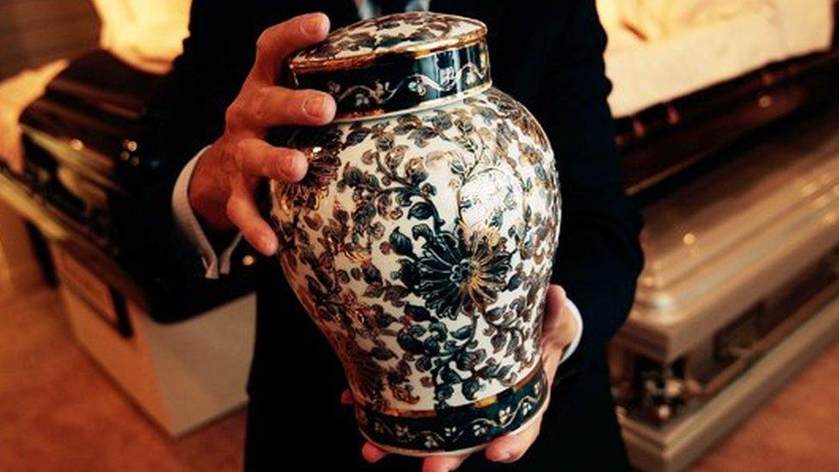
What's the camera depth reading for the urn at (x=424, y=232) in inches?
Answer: about 28.2 inches
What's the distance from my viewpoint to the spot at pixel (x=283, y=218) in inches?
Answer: about 29.1 inches
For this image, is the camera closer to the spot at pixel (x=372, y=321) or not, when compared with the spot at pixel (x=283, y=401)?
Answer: yes
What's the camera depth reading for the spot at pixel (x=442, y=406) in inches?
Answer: about 30.7 inches
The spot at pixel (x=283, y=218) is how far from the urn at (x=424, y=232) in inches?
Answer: about 3.4 inches
